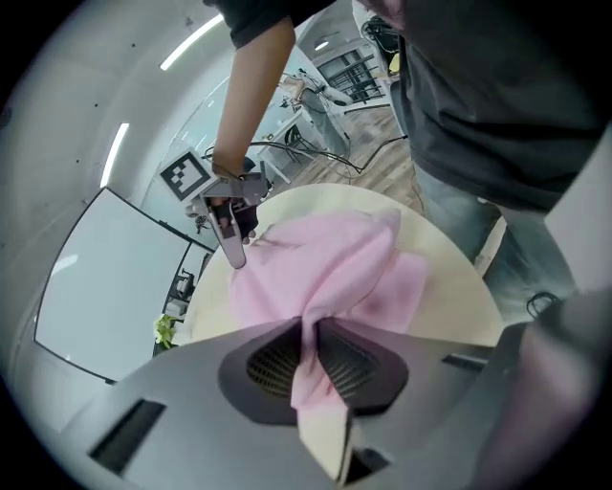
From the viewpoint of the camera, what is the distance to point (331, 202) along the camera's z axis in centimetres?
25.7

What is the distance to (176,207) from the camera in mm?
2756

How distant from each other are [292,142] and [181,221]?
10.918 ft

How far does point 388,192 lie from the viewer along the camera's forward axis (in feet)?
3.497

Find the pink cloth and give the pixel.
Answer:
(325, 268)

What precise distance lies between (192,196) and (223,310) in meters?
0.296

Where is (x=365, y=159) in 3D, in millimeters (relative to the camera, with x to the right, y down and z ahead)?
(677, -1009, 1445)

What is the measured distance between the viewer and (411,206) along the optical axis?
0.886 metres

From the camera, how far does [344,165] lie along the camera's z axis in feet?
5.411

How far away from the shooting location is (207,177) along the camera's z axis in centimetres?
16.4

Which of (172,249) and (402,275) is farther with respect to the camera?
(172,249)

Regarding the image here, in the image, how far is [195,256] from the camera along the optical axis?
137.07 inches

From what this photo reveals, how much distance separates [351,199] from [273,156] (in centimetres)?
335.4

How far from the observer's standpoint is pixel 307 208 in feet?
0.972

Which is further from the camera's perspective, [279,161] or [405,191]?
[279,161]

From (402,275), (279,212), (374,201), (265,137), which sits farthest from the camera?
(265,137)

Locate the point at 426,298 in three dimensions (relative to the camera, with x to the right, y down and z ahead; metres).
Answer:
(0.109, 0.047, 0.106)

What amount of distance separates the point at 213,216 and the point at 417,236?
0.271 m
